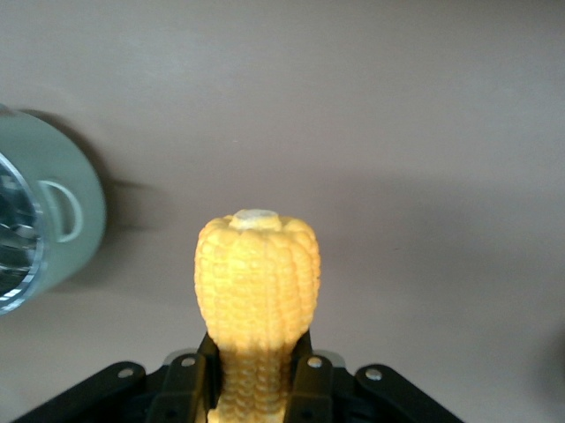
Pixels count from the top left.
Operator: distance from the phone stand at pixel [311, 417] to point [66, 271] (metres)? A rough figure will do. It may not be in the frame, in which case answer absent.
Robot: absent
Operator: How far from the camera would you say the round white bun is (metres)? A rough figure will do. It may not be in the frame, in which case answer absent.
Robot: absent
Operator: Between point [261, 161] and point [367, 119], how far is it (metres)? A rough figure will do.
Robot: 0.15
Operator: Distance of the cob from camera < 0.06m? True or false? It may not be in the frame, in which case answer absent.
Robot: False.
